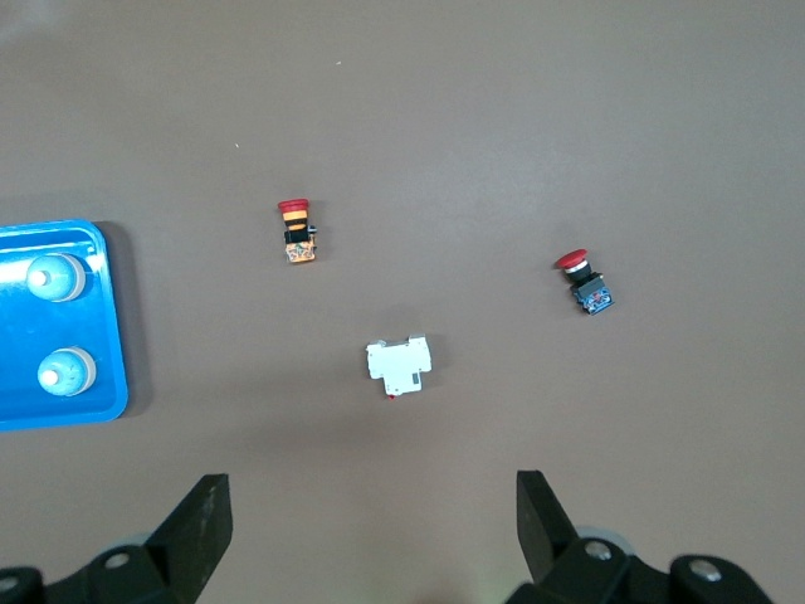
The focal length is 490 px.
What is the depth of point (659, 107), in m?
0.604
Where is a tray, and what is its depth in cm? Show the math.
Location: (38, 327)
Opposite edges: (47, 223), (65, 425)
Span in pixels = √((65 - 47)² + (425 - 223)²) = 203 px
Real span ≈ 26.3 cm
Depth = focal length · real span / span in pixels = 490 · 26.3 / 203 = 63.5 cm
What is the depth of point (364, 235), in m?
0.630
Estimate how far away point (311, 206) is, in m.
0.629
